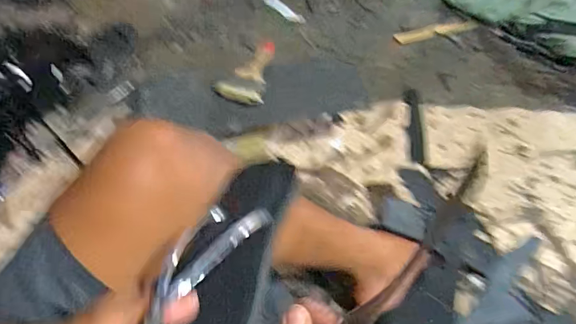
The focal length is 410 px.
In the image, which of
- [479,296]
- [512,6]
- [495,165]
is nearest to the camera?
[479,296]

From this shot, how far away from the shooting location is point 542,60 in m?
1.067

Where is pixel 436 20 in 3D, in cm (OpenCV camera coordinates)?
(42.0, -40.1, 116.0)

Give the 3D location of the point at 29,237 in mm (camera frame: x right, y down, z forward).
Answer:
(-216, 63, 343)

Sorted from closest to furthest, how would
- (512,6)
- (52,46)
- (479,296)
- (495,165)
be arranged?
1. (479,296)
2. (495,165)
3. (52,46)
4. (512,6)

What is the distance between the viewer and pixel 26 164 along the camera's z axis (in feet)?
2.599

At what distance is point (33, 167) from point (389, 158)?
0.694 m

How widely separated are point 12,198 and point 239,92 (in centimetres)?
45.9

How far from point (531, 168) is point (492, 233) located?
19.4 centimetres

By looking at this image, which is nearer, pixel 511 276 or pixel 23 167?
pixel 511 276

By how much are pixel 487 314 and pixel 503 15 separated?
0.905 meters

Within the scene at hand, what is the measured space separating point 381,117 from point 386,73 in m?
0.212

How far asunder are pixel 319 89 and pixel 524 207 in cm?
56.0

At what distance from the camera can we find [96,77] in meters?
0.958

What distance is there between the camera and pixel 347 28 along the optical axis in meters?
1.155

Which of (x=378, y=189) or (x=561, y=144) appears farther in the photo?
(x=561, y=144)

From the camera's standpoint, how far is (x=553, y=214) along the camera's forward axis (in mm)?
742

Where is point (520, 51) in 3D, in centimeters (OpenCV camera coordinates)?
(61.2, -29.1, 108.1)

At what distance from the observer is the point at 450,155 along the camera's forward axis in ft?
2.728

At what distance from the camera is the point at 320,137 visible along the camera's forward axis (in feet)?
2.792

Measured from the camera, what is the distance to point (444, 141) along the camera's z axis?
2.796 feet

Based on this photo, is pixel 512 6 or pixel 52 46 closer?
pixel 52 46

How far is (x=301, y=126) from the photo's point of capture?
86.6 cm
